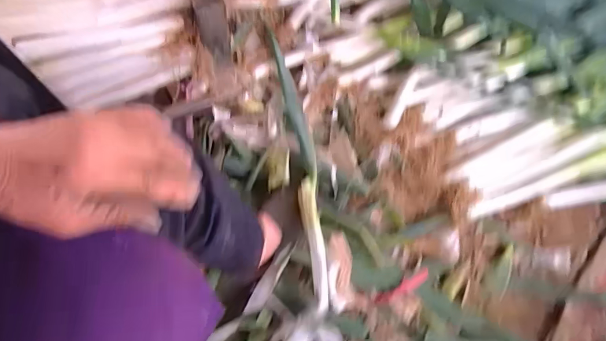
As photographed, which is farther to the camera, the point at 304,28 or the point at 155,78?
the point at 304,28

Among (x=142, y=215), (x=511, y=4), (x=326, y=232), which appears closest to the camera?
(x=142, y=215)

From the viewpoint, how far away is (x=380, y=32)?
2.831 ft

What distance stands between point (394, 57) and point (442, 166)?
266 mm

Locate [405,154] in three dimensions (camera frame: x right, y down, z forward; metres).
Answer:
(0.200, -0.032, 0.787)

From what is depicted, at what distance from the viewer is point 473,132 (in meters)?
0.803

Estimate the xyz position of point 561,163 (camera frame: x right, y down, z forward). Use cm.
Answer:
(49.5, -1.3, 77.0)

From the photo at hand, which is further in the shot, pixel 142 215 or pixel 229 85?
pixel 229 85

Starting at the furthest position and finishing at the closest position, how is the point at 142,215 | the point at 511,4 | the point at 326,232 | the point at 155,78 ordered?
the point at 511,4 > the point at 326,232 > the point at 155,78 > the point at 142,215

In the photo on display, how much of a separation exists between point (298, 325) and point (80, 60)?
51.1 cm

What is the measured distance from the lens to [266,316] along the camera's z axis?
65.7 centimetres

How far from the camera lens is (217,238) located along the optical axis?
16.97 inches

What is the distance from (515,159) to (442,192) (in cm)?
15.8

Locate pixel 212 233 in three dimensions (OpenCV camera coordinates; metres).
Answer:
(-0.095, 0.066, 0.421)

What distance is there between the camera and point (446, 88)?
845 millimetres

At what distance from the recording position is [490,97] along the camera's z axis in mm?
858

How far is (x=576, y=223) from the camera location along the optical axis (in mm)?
771

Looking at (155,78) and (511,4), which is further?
(511,4)

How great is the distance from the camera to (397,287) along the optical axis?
681mm

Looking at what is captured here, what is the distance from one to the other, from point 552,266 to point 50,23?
35.44 inches

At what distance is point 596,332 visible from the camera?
716 millimetres

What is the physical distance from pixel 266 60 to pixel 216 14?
0.343 m

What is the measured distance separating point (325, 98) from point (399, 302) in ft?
1.394
